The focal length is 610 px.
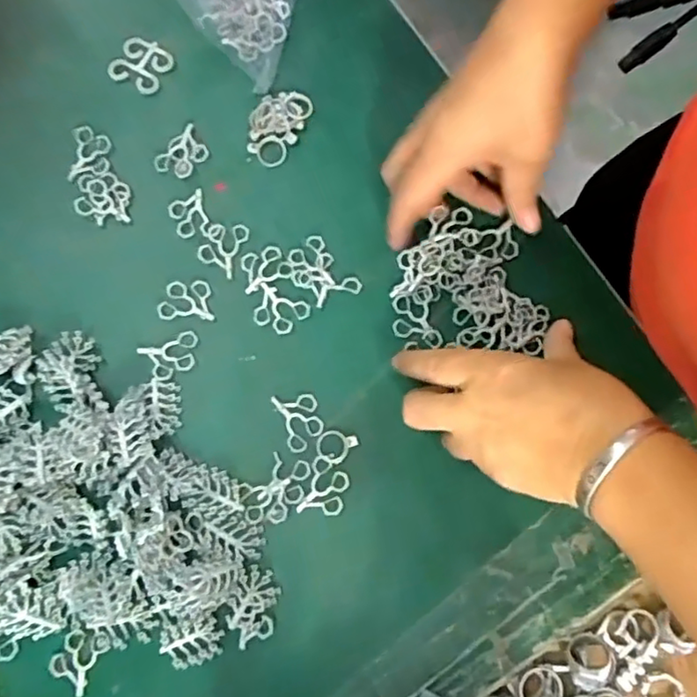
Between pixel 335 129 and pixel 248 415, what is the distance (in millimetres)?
194

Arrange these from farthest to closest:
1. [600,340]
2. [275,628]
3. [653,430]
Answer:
[600,340], [275,628], [653,430]

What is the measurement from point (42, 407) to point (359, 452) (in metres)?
0.196

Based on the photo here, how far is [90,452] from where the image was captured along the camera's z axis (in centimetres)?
34.7

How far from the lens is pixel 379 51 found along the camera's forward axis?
42.0cm

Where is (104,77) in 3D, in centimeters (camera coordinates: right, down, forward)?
(-16.5, -18.4, 41.6)

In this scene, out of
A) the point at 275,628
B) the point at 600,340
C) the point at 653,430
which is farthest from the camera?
the point at 600,340

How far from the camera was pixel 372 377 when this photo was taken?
0.379 meters

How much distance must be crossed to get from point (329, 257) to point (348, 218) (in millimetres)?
29

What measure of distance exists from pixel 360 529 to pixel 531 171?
22.5 centimetres

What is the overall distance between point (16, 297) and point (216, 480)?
17.6cm

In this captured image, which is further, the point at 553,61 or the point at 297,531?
the point at 297,531

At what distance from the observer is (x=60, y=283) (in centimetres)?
39.2

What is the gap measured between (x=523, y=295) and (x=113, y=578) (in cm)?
29.8

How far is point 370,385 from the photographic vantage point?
379mm

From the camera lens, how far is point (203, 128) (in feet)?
1.328

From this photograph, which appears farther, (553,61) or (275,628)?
(275,628)

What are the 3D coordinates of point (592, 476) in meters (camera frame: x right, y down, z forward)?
(0.111, 0.058, 0.280)

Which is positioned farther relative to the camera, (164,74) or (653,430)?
(164,74)

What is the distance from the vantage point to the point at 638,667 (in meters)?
0.360

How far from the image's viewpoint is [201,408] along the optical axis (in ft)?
1.233

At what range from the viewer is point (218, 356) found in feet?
1.251

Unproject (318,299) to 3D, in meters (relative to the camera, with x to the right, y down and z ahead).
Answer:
(-0.019, -0.031, 0.384)
